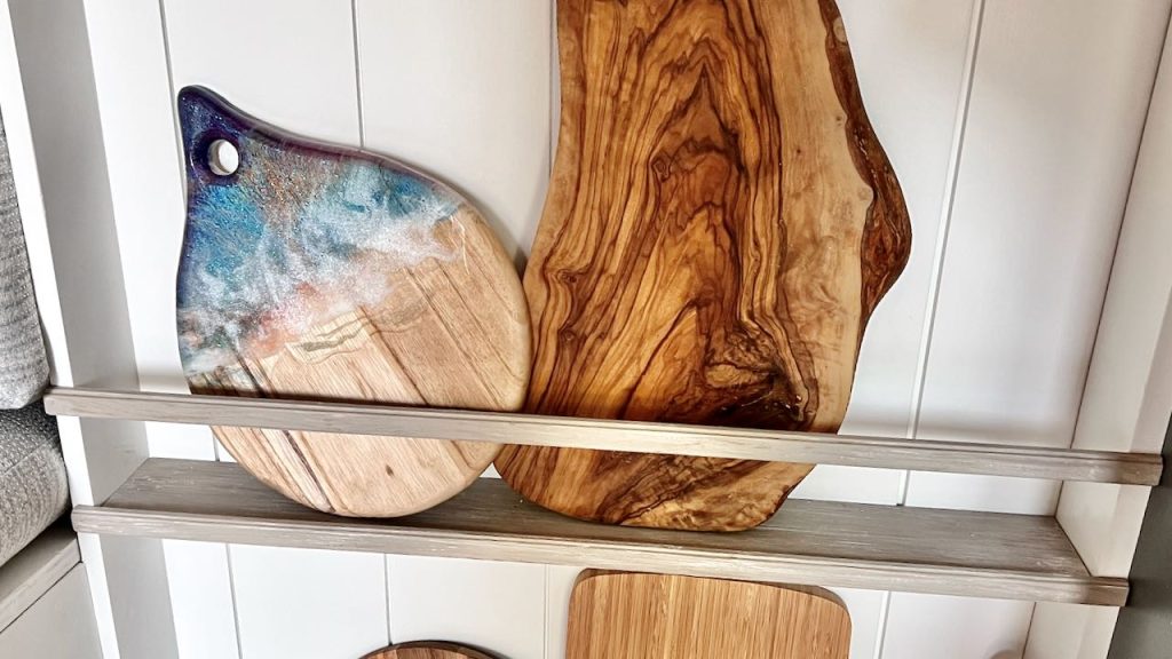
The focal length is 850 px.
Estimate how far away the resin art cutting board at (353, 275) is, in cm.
67.9
